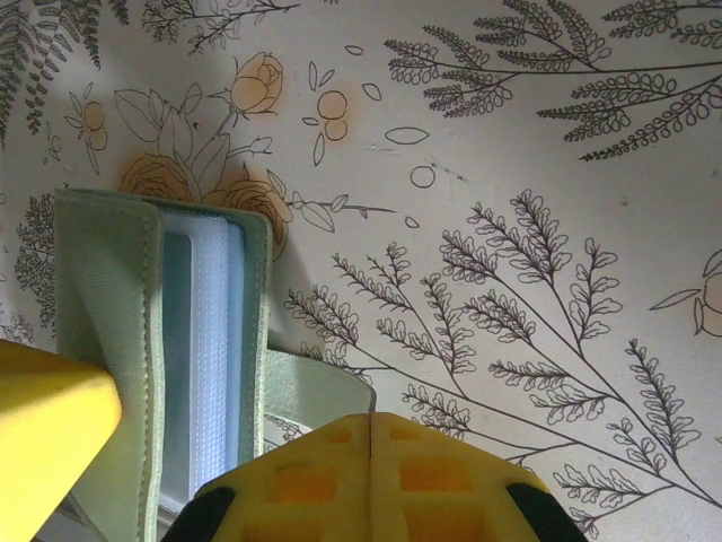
If you stretched a string from the card holder near column 107, row 339 straight to the point at column 459, row 50, how long would it be?
Options: 237 mm | 116 mm
Answer: 116 mm
Judge whether the card holder near column 107, row 339 lies more than 200 mm away from the camera.
Options: Yes | No
Answer: No
Is the point at column 493, row 373 more distant from the camera than 54 mm?
Options: No | Yes
Answer: Yes
What's the distance from my viewpoint to the point at column 508, row 55?
Options: 22 mm | 99 mm | 47 mm | 208 mm
Answer: 99 mm
Does the point at column 8, row 311 lie farther from the camera than the point at column 109, row 209?
Options: Yes | No
Answer: Yes
In the actual world, the point at column 109, row 209 is how far from the point at column 376, row 296?
Options: 17 mm | 72 mm | 149 mm | 35 mm
Answer: 72 mm
Next, the distance between the point at column 493, row 373 and the point at column 436, row 281.
Options: 27 mm | 8 mm | 15 mm | 4 mm
Answer: 27 mm
Can you tell how far the point at column 376, row 296 is from the camera?
Options: 65 mm | 222 mm | 120 mm
Answer: 120 mm
